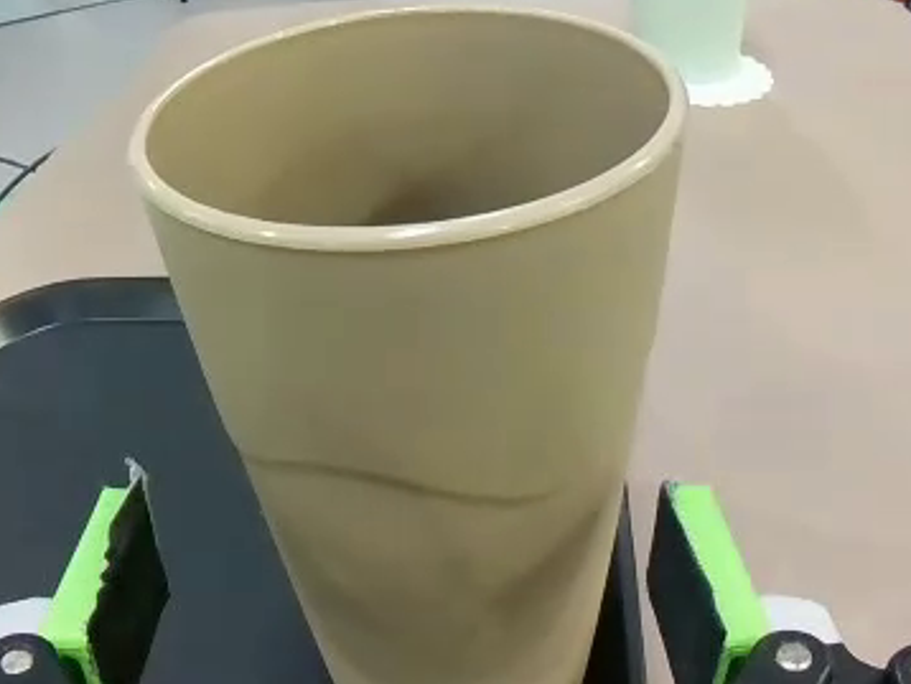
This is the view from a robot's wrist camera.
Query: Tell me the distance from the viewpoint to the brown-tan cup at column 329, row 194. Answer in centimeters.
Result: 18.1cm
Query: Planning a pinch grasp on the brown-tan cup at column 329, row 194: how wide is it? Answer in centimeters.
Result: 6.9cm
